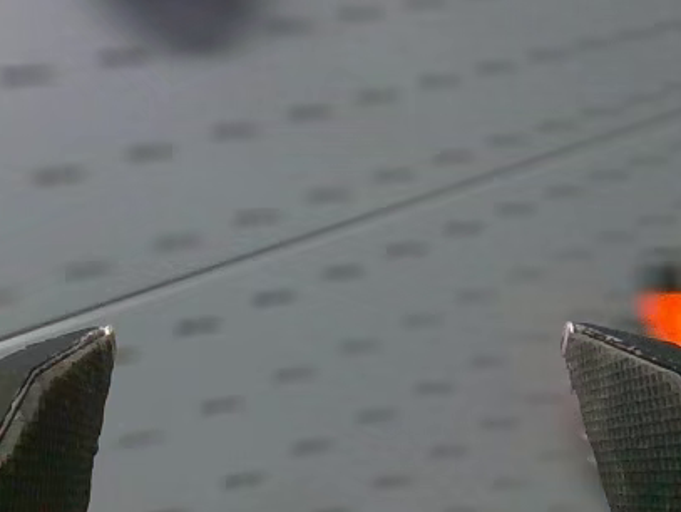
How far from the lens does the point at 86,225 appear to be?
212 mm

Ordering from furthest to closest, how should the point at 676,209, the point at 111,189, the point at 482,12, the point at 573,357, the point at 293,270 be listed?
the point at 676,209
the point at 482,12
the point at 293,270
the point at 111,189
the point at 573,357

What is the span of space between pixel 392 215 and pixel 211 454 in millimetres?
120

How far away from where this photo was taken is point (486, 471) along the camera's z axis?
1.032 feet

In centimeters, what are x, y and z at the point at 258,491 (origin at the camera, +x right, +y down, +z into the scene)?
(-3.2, 9.2, 25.0)

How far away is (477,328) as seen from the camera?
0.305 metres

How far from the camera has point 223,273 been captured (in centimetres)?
23.9

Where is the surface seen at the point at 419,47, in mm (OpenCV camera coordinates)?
(31, -85, 277)

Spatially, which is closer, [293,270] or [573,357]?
[573,357]

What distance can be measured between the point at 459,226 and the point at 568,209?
0.069 meters

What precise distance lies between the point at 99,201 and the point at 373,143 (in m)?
0.111

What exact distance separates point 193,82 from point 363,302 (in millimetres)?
109

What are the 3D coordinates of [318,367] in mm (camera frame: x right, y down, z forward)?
(-9, 45, 262)

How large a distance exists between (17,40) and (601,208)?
275mm

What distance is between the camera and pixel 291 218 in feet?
0.826

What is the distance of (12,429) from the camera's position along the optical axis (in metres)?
0.066

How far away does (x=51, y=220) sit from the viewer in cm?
20.6

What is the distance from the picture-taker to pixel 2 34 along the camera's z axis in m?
0.195

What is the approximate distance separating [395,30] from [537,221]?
11.4 cm

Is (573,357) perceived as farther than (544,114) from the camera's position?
No

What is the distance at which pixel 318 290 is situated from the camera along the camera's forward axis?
0.854 feet

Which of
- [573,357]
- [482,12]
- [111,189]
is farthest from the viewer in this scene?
[482,12]

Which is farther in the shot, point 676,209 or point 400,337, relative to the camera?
point 676,209
